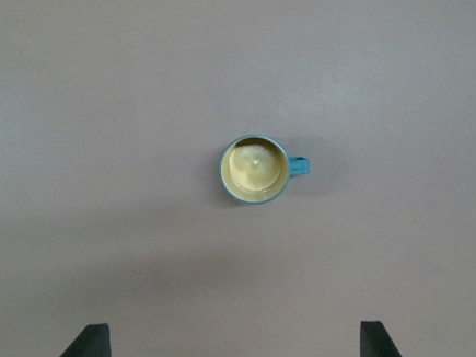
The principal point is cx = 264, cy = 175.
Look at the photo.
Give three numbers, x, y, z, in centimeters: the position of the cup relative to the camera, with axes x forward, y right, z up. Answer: (58.2, -0.9, 0.9)
